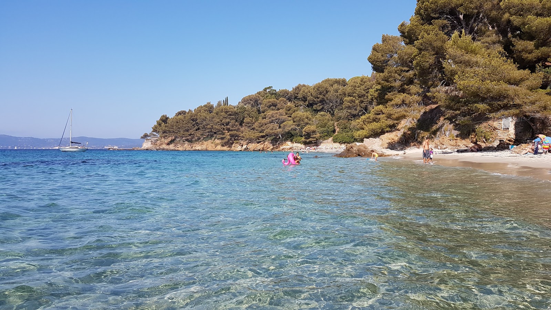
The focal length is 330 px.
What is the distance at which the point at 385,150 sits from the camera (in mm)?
41312

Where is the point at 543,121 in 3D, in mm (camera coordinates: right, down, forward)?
(18610, -2310, 22828)

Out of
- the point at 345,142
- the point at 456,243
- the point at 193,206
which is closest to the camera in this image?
the point at 456,243

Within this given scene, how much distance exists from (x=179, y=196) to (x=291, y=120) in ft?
219

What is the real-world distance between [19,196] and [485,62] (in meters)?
26.8

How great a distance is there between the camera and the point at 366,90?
65.0 metres

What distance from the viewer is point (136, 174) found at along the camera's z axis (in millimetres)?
19438

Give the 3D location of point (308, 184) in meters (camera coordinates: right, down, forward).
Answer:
(1.25, 1.11, 12.37)

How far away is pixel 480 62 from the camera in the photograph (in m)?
23.0

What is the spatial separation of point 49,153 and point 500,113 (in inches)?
2909

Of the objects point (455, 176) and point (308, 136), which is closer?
point (455, 176)

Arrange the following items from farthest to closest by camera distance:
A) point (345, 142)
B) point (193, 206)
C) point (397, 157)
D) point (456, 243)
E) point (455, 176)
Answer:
point (345, 142)
point (397, 157)
point (455, 176)
point (193, 206)
point (456, 243)

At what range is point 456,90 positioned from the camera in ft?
99.3

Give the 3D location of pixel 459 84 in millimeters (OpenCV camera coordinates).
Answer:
(12673, -4882, 22656)

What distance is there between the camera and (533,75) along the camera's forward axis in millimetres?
23625

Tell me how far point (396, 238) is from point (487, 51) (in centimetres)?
2673

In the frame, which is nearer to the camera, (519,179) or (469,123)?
(519,179)

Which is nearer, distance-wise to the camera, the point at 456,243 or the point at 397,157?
the point at 456,243

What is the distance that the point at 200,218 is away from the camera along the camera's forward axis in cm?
680

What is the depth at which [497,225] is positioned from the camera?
5449 mm

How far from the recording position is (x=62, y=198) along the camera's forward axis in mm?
9836

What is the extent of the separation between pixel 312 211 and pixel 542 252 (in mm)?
3996

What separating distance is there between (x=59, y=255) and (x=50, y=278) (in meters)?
0.91
